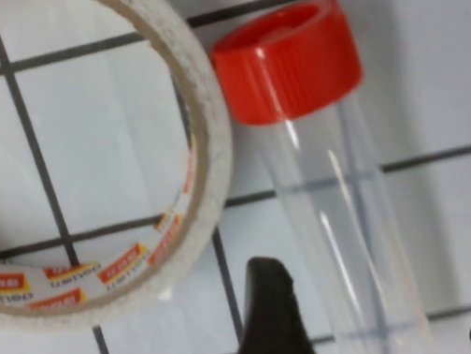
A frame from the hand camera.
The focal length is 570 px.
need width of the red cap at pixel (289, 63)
2.8 cm.
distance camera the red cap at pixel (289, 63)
11.2 cm.
